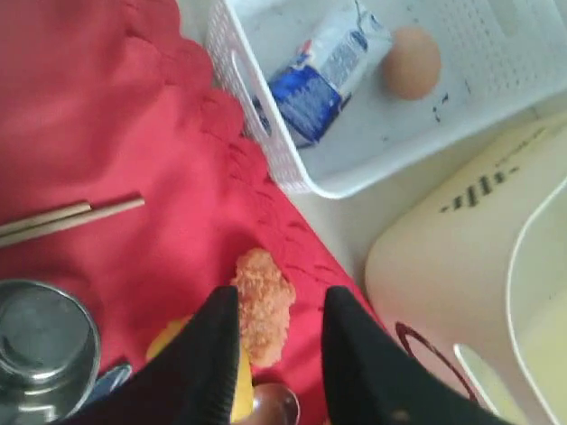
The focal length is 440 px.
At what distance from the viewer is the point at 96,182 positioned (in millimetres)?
270

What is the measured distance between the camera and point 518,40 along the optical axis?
1.044 ft

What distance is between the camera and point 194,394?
7.0 cm

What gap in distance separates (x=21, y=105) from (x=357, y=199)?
22.8cm

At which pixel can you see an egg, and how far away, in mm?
(412,62), 326 mm

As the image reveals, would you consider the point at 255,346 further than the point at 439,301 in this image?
Yes

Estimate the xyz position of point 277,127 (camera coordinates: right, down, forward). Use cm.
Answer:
(-0.3, -4.5, 23.5)

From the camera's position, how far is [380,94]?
343 mm

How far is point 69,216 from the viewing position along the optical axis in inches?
10.39

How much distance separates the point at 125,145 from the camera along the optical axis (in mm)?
276

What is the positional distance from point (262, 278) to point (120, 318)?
8.8cm

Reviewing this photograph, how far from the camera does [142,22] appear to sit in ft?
0.902

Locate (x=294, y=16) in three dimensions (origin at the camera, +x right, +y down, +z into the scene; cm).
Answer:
(0.8, -14.3, 32.1)

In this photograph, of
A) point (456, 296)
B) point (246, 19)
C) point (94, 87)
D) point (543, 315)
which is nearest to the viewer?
point (456, 296)

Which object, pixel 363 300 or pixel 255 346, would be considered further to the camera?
pixel 363 300

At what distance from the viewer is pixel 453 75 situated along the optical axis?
36.7 cm

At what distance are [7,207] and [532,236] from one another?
389mm

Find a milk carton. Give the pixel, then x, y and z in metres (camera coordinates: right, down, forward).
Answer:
(323, 69), at (0.025, -0.088, 0.271)

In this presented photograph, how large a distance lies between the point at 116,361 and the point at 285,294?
10.8 centimetres
